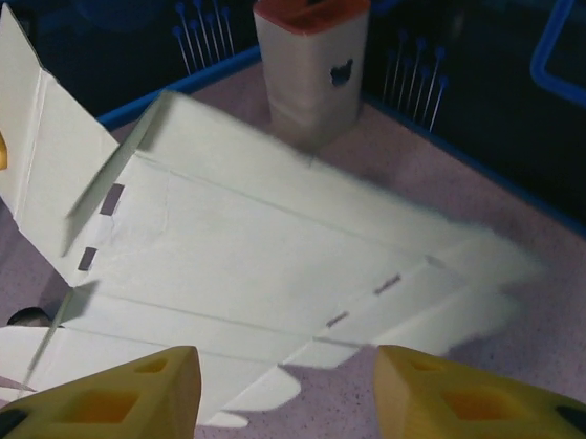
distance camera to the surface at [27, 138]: 16 centimetres
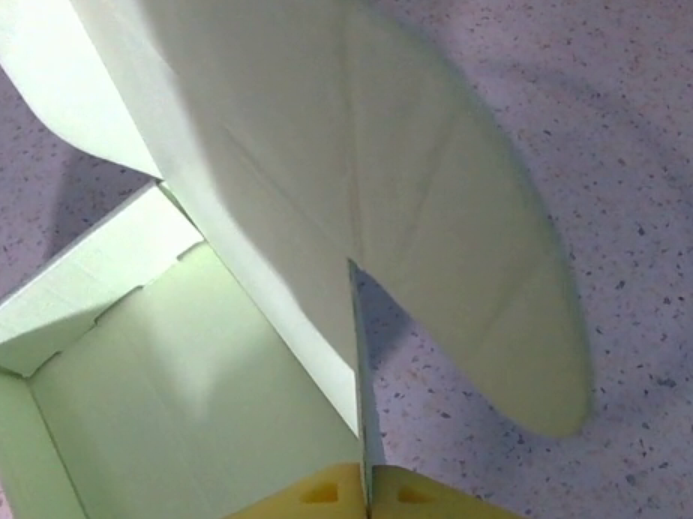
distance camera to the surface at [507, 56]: 34 centimetres
